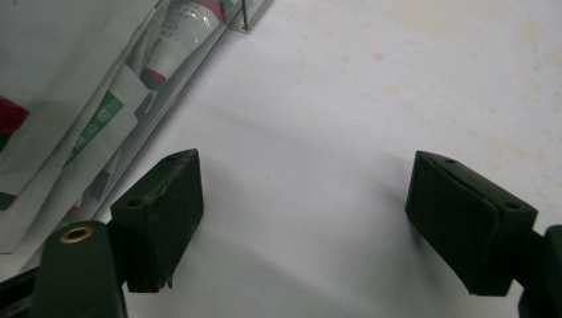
From the lens, the box wall at pixel x=192, y=73 is about 4.7 inches away.
From the lens, the surface at x=330, y=89 is about 5.0 inches away.
From the lens, the surface at x=394, y=268 is about 3.7 inches away.
From the lens, the surface at x=468, y=225 is about 2.6 inches away.
From the lens, the surface at x=175, y=123 is about 4.7 inches away.
From the lens, the surface at x=400, y=155 is about 4.5 inches away.
In the real scene, the surface at x=400, y=155 and the box wall at pixel x=192, y=73 are separated by 3.6 inches, point to point.
Given the surface at x=343, y=61 and the surface at x=371, y=162, the farther one from the lens is the surface at x=343, y=61.
